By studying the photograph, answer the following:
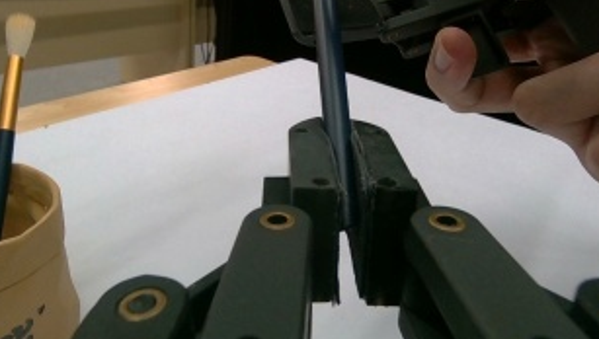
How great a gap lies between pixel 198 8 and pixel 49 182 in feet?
6.076

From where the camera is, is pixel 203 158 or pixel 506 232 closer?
pixel 506 232

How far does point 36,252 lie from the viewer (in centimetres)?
15.8

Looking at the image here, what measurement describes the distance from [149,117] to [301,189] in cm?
37.1

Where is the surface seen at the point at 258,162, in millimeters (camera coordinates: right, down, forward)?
(-36, -6, 369)

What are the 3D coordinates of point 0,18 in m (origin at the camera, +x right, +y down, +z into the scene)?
(-0.956, -0.484, 1.307)

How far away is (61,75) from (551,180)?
1.651 meters

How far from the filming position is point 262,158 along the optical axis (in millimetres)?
377

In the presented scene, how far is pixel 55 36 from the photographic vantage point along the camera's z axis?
1462 millimetres

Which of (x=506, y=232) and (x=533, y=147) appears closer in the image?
(x=506, y=232)

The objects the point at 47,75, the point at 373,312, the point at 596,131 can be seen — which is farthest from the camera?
the point at 47,75

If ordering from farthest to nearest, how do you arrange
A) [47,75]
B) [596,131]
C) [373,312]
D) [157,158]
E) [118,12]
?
[118,12], [47,75], [157,158], [373,312], [596,131]

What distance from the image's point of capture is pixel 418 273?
0.075 metres

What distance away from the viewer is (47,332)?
6.87 inches

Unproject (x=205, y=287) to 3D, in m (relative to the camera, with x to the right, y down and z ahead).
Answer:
(-0.016, 0.020, 0.072)

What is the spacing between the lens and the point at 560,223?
0.342 m

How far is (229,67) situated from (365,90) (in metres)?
0.215

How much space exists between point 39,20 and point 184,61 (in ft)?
2.116

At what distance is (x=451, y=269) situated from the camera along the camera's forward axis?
6.4 centimetres

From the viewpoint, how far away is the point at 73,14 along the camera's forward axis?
4.856ft

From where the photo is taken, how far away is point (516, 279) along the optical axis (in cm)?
6.2

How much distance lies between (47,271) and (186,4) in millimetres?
1888

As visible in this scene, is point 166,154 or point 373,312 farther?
point 166,154
